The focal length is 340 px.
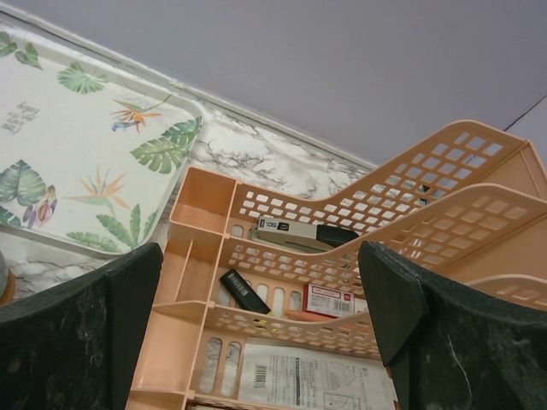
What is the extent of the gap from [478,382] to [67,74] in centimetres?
65.2

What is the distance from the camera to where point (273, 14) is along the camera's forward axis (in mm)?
505

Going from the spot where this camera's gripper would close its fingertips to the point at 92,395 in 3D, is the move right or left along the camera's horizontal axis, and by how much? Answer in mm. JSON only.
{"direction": "left", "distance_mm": 43}

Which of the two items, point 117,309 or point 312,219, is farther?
point 312,219

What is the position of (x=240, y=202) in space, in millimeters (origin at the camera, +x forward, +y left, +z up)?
(458, 47, 6)

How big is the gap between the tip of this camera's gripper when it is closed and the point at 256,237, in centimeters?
32.8

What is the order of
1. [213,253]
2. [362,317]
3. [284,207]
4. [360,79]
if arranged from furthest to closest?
1. [360,79]
2. [284,207]
3. [213,253]
4. [362,317]

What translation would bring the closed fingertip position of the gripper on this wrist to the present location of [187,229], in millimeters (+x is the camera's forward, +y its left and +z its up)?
(226, 91, -7)

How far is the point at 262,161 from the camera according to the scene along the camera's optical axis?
57.8 cm

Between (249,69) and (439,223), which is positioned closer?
(439,223)

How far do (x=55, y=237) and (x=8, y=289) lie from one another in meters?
0.073

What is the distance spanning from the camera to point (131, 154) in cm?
49.5

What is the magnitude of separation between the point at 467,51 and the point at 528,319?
21.33 inches

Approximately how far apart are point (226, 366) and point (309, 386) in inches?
3.80

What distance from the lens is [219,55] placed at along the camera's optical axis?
57.6 centimetres

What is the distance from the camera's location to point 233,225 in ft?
1.603

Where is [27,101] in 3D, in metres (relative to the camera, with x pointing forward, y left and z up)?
(0.487, 0.362, 0.154)

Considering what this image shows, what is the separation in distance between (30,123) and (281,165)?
1.241 ft

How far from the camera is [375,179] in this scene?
1.296 ft

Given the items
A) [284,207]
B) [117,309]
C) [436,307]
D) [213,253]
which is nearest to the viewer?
[436,307]

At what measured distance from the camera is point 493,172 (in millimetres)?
359

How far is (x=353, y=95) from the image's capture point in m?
0.575

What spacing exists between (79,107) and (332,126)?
1.392 ft

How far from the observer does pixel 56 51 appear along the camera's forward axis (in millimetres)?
552

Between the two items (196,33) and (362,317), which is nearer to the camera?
(362,317)

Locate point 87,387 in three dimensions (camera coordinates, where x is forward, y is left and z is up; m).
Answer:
(0.088, 0.050, -0.048)

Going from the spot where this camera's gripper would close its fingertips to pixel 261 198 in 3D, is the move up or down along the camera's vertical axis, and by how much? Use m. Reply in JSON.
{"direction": "up", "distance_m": 0.029}
